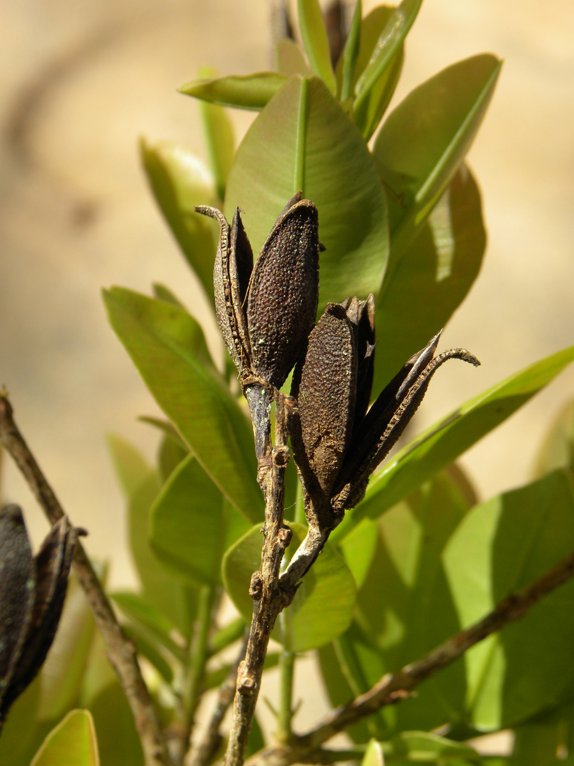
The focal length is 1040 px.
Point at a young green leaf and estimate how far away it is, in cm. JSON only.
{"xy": [320, 180], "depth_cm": 15.9}
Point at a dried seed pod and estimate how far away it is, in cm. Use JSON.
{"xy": [344, 406], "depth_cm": 12.3}
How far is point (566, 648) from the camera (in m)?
0.197
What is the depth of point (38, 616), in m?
0.143
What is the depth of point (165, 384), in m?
0.163
